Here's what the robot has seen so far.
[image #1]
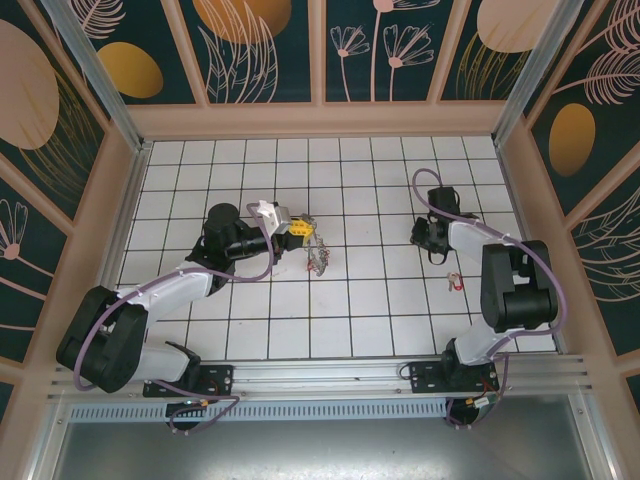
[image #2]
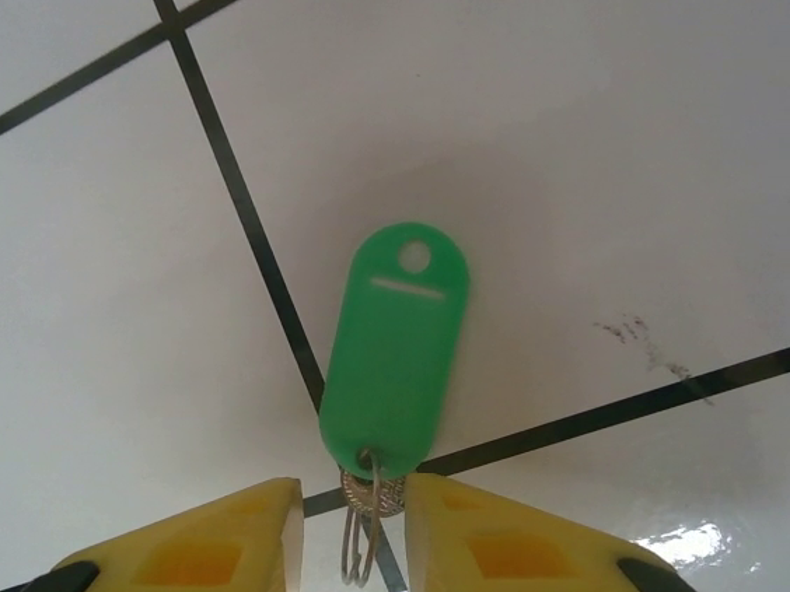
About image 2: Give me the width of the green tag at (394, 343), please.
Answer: Around 0.9 inches
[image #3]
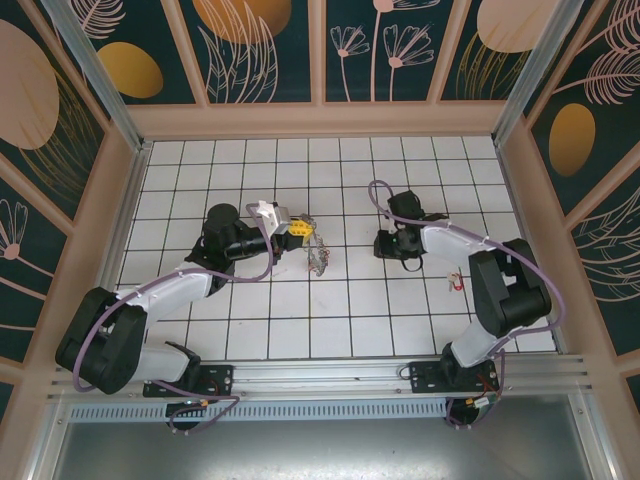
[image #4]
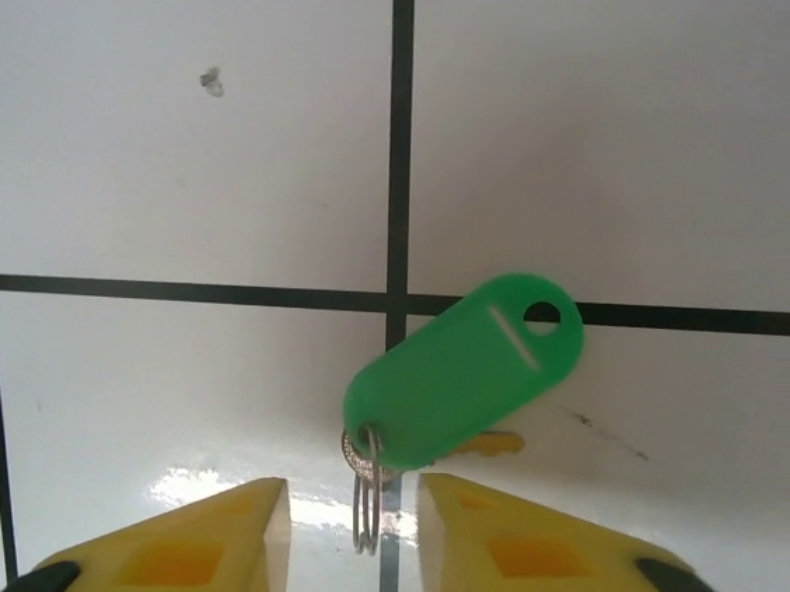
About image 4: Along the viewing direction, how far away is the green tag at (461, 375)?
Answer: Around 4.0 inches
